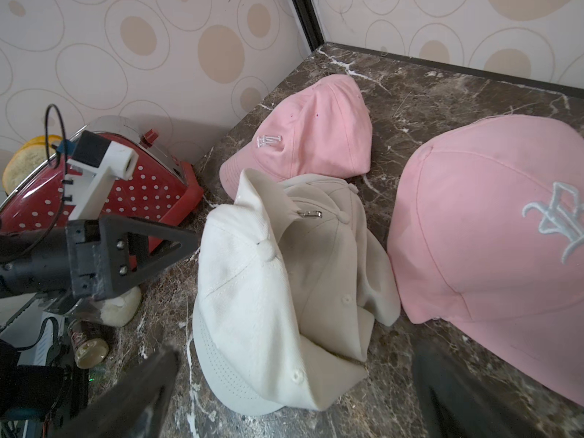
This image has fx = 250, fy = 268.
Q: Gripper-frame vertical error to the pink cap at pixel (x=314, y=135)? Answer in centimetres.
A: up: 3
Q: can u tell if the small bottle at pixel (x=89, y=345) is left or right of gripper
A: left
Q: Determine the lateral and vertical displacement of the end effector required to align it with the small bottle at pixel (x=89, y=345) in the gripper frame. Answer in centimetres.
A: left: 32 / down: 24
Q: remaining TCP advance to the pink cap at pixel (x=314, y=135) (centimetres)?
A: 28
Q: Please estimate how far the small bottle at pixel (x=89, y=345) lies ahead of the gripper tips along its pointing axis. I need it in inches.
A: 7
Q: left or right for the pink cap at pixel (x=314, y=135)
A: right
